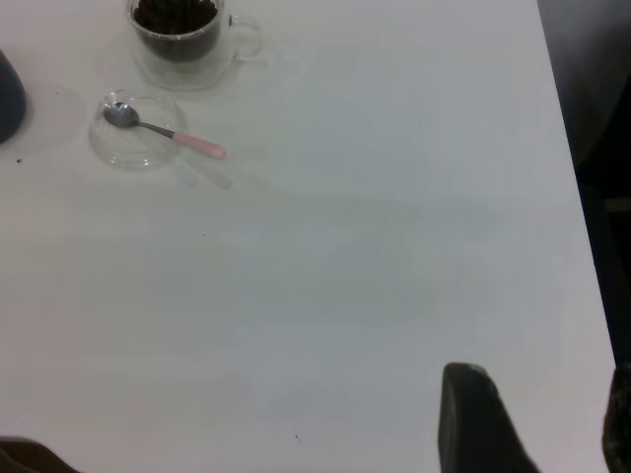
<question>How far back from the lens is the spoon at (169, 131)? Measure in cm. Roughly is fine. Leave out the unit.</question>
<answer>55</answer>
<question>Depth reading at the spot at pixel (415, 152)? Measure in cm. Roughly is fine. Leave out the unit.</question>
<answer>56</answer>
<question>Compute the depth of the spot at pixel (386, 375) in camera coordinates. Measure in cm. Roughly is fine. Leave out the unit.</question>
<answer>46</answer>
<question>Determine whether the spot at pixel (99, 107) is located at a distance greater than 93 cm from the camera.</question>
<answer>No</answer>
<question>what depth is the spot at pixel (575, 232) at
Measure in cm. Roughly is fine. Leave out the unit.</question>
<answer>53</answer>
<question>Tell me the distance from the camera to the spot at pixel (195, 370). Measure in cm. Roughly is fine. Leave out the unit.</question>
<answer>45</answer>
